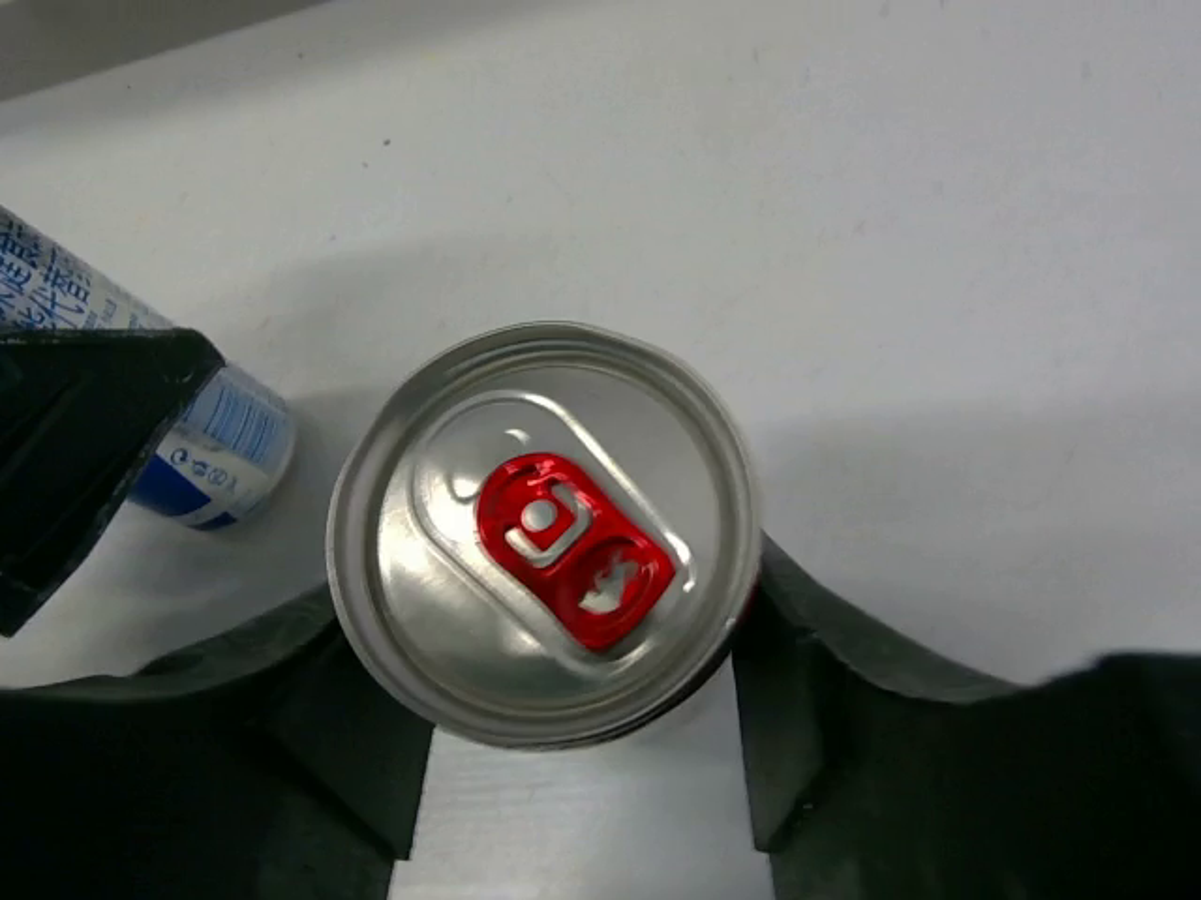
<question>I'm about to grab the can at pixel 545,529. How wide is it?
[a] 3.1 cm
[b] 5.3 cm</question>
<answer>b</answer>
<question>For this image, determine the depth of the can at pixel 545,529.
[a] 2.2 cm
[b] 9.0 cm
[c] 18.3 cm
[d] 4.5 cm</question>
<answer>b</answer>
